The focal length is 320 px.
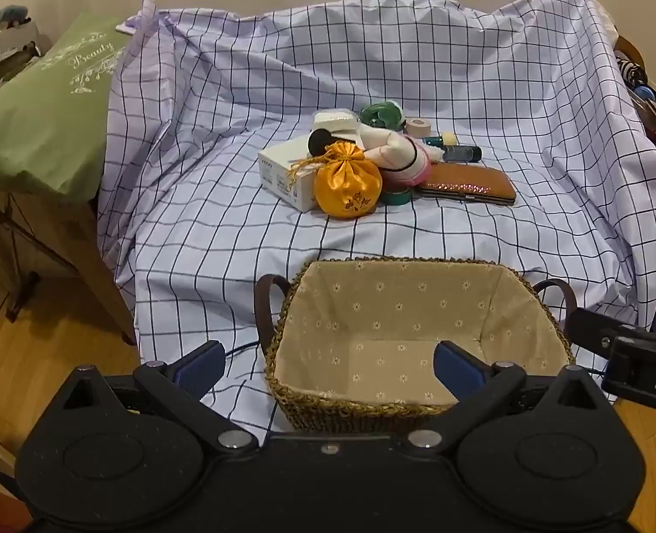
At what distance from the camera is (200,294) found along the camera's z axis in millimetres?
344

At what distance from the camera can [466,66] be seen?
0.504 meters

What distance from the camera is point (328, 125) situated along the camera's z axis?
0.425 meters

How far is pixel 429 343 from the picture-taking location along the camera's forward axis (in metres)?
0.343

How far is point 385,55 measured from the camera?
1.668 feet

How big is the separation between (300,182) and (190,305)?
0.193m

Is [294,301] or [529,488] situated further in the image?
[294,301]

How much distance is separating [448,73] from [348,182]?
0.398m

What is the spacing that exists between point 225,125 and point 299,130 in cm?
14.2

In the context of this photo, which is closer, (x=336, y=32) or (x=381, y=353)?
(x=381, y=353)

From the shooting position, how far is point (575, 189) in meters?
0.411

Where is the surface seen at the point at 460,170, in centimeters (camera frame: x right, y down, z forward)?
(19.2, -14.0, 42.8)

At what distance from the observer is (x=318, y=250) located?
0.341 metres

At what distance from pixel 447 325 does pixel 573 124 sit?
0.457 metres

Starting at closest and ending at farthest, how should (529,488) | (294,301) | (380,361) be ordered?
(529,488) → (294,301) → (380,361)

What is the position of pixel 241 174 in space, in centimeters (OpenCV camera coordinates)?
(-13.1, -13.9, 46.2)

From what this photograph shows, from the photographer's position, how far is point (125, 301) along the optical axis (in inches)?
16.27

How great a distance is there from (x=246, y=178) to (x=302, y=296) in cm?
24.1

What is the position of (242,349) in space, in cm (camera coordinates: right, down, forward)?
(-9.5, 9.2, 34.1)

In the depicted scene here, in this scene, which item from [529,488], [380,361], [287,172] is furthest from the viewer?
[287,172]

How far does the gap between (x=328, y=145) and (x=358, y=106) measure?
277 millimetres

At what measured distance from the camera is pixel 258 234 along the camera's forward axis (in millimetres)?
367

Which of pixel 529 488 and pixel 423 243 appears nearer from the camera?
pixel 529 488
